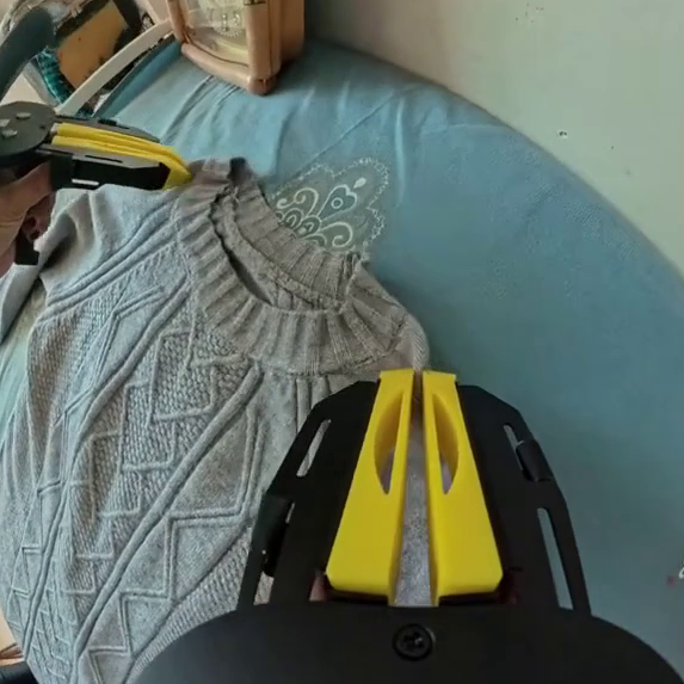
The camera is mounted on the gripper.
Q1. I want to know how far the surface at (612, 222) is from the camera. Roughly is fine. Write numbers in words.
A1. two hundred one millimetres

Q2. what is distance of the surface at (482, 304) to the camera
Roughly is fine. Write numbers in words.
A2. two hundred eleven millimetres

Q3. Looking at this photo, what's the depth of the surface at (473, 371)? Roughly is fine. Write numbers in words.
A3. two hundred millimetres

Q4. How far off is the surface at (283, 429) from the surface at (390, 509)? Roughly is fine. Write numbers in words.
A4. one hundred fifty-eight millimetres

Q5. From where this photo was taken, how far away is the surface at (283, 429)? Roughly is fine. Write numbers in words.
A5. two hundred sixteen millimetres

